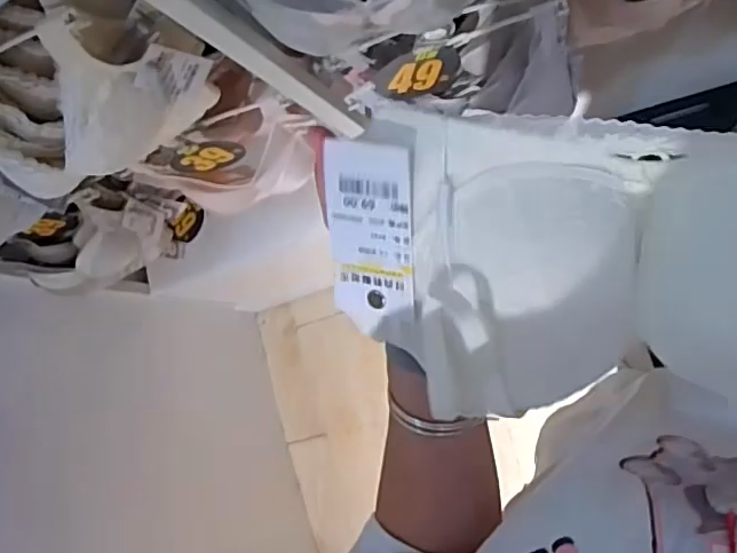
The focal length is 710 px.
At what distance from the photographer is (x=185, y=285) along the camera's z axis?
139.6cm

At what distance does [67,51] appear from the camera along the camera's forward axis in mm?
546

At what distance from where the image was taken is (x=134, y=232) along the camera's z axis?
102.6 centimetres

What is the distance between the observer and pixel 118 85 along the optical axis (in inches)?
24.43

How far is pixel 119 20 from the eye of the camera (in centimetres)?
61.6

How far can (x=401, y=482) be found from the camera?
0.435 metres

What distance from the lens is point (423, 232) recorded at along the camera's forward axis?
32.9cm

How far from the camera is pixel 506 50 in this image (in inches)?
31.83
